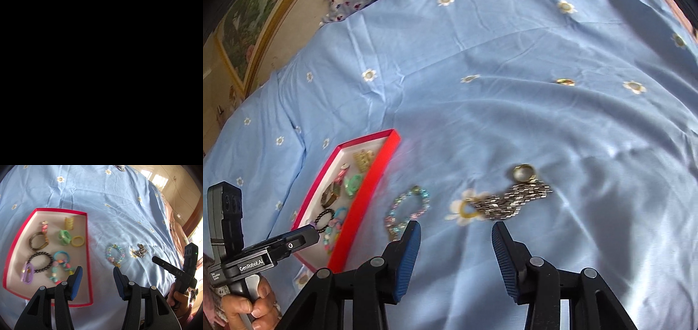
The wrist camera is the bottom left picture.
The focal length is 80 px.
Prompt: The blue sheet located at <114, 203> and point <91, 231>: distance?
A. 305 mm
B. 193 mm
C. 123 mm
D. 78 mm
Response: A

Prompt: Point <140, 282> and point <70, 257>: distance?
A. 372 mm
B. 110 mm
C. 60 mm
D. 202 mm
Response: D

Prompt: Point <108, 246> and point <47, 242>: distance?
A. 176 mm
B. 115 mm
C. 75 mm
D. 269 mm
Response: A

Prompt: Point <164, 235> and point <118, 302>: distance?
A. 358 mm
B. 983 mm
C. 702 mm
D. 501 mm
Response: C

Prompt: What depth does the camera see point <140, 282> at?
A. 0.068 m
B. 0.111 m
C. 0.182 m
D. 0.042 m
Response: C

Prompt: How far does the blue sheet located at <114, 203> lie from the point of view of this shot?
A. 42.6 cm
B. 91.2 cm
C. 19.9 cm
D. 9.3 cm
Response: A

